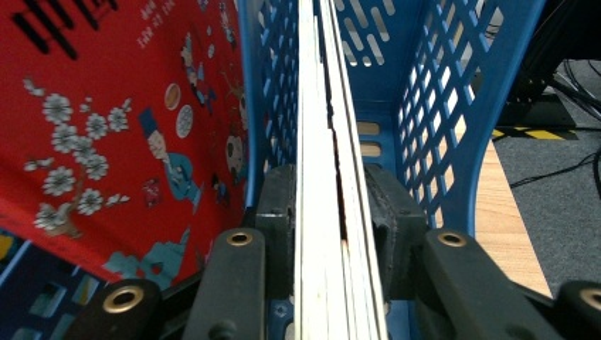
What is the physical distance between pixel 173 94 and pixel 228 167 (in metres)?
0.060

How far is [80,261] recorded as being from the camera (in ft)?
0.278

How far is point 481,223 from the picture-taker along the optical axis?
0.212m

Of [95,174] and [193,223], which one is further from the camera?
[193,223]

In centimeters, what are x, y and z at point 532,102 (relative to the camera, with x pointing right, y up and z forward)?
(85.5, 24.9, 111.6)

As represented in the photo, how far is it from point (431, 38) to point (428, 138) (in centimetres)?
5.9

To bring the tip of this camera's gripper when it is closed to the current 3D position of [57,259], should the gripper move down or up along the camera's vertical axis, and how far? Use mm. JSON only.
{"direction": "down", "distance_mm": 29}

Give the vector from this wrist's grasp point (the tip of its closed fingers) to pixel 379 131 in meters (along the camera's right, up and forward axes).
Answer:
(0.059, 0.042, 0.148)

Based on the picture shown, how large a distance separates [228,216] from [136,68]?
9.2cm

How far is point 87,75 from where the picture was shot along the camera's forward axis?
0.268 feet

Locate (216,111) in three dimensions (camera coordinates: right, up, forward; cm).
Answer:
(-4.3, 3.1, 16.0)

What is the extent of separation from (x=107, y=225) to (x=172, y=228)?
3.2 centimetres

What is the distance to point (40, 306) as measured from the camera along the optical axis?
4.82 inches

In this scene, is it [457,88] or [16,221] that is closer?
[16,221]

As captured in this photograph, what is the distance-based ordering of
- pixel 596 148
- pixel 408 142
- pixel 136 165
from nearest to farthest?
pixel 136 165, pixel 408 142, pixel 596 148

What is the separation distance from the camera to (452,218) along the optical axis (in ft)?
0.405

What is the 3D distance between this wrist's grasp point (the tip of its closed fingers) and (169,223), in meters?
0.059

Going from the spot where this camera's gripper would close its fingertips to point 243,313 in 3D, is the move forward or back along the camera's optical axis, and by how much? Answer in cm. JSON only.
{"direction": "back", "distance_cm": 6.2}

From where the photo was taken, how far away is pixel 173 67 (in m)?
0.123

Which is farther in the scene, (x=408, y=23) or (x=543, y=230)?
(x=543, y=230)

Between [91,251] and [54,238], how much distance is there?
0.010 meters

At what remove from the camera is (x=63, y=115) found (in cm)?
7.4

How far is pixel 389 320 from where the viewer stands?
17.1cm

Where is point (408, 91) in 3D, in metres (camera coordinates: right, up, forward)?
(0.077, 0.055, 0.214)

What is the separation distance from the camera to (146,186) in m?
0.103

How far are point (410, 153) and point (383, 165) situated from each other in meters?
0.040

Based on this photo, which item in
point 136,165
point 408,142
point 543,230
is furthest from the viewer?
point 543,230
